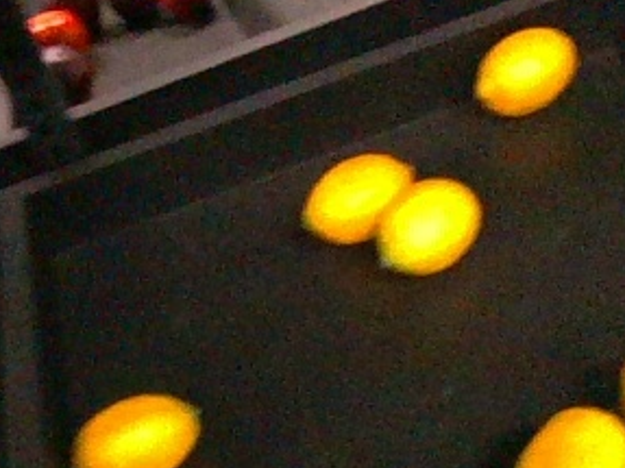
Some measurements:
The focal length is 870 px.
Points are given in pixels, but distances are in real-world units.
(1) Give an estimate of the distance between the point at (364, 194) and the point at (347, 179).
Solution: 2.1 cm
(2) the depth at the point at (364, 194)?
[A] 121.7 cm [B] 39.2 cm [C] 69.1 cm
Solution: C
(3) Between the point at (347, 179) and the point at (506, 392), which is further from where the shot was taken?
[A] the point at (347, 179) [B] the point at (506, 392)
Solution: A
